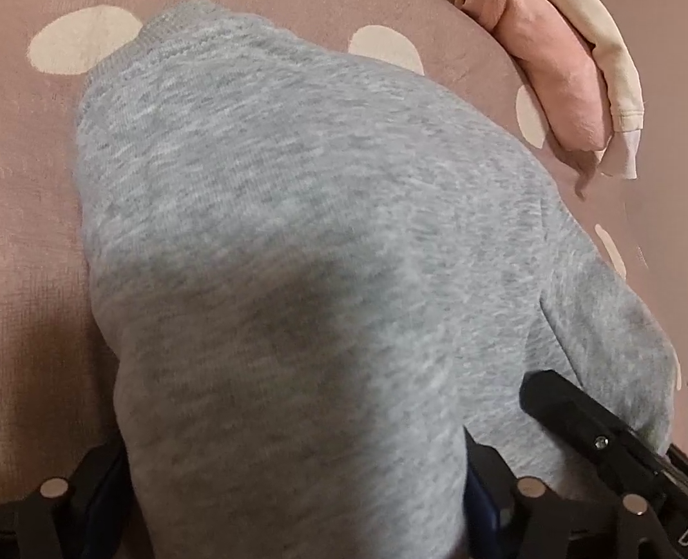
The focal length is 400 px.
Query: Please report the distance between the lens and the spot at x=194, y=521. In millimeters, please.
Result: 60 mm.
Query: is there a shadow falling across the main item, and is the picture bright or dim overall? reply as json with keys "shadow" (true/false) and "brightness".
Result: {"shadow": true, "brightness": "somewhat dim"}
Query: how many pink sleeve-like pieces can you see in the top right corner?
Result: there's one pink sleeve-like piece clearly visible up there.
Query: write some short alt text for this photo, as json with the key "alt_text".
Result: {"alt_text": "close-up of a grey fabric garment on a pinkish spotted surface, with black gripper parts at the bottom"}
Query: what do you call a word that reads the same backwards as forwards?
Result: a palindrome
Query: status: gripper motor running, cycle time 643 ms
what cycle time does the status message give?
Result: the cycle time is given as 643 ms.
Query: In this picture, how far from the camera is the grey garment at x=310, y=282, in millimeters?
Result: 76 mm.
